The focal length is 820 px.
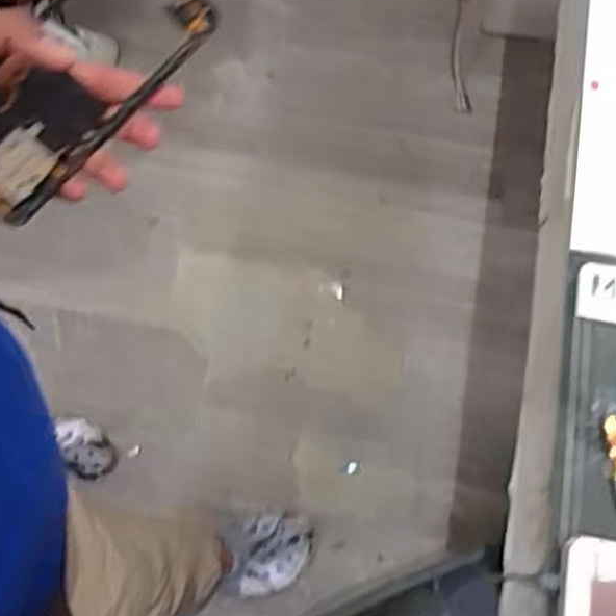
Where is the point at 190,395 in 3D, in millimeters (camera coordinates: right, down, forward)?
(-201, 147, 1433)

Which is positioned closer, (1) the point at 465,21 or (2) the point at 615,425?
(2) the point at 615,425

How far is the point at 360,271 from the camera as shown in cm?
146.9

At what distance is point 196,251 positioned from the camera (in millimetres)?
1472

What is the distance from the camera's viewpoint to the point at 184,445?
141.1 centimetres

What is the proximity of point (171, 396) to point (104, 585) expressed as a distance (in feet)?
2.48

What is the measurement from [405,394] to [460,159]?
450 mm

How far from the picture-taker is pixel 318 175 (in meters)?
1.53

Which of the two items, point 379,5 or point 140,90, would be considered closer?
point 140,90

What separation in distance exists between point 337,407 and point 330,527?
0.19m

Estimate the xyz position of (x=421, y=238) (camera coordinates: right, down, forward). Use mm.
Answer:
(204, -126, 1479)

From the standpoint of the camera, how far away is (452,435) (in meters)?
1.40

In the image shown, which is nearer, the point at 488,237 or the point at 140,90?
the point at 140,90

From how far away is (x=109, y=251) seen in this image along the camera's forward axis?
1449 millimetres

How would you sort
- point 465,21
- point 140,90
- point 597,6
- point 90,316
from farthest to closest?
point 465,21 → point 90,316 → point 597,6 → point 140,90

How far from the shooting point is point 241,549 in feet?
4.36

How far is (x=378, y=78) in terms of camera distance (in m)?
1.56

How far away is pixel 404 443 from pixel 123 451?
1.523ft

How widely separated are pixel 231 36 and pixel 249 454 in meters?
0.78

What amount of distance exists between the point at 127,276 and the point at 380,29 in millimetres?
683

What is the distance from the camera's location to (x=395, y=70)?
1557 mm

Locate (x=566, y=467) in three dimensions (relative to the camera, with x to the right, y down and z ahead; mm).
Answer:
(193, 117, 641)

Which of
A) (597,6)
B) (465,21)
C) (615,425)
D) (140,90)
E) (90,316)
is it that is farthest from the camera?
(465,21)
